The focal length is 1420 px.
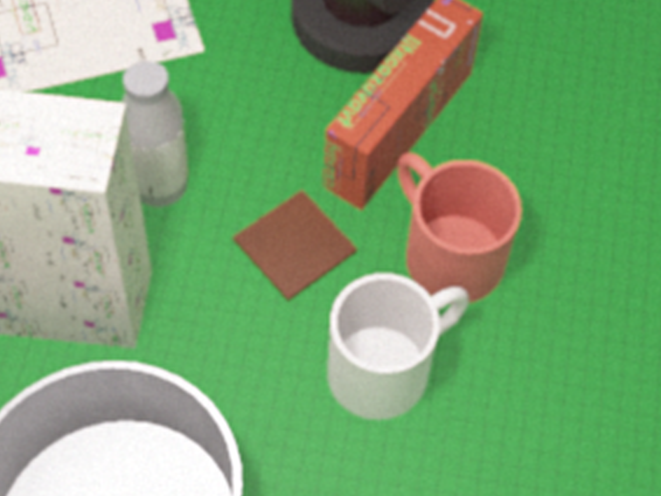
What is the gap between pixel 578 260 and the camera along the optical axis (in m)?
1.12

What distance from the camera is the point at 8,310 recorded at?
1037 mm

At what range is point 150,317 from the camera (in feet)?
3.56

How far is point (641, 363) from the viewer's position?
42.42 inches

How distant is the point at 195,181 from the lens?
44.99 inches

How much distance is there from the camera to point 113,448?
103.2 cm

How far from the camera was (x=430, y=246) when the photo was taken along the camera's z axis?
40.89 inches

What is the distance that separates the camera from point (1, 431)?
95.5cm

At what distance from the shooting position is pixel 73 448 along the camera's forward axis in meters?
1.03
